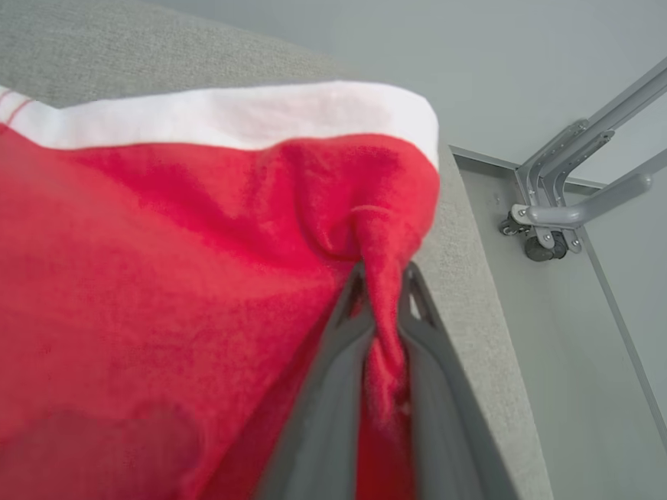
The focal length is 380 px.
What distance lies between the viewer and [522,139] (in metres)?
0.74

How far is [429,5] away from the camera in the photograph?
1.623 ft

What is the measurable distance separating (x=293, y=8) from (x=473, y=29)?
0.26 metres

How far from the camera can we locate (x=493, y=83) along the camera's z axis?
611mm

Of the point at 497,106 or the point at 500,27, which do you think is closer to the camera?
the point at 500,27

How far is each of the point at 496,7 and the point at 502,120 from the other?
23.3cm

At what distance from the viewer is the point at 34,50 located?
0.598ft

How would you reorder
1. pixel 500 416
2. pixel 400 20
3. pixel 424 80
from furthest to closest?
pixel 424 80, pixel 400 20, pixel 500 416

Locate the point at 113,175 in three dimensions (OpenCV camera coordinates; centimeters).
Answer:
(-8.1, -2.8, 15.1)

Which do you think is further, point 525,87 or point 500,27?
point 525,87

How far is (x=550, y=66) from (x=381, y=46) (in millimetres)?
295

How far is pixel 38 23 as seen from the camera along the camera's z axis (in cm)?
19.1

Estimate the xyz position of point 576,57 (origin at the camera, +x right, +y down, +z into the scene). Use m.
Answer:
(0.403, -0.323, 0.566)

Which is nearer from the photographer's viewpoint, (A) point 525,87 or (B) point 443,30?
(B) point 443,30

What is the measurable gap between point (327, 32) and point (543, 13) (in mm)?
317

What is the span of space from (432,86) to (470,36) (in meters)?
0.10

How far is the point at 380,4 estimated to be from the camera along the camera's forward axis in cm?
49.5

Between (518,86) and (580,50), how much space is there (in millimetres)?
108

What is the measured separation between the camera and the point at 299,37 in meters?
0.53

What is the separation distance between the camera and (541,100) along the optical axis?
64.6cm

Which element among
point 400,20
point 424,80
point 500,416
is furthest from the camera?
point 424,80

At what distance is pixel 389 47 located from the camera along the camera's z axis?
54.7 cm

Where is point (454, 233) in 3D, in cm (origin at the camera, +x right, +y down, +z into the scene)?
(7.9, -1.1, 23.6)
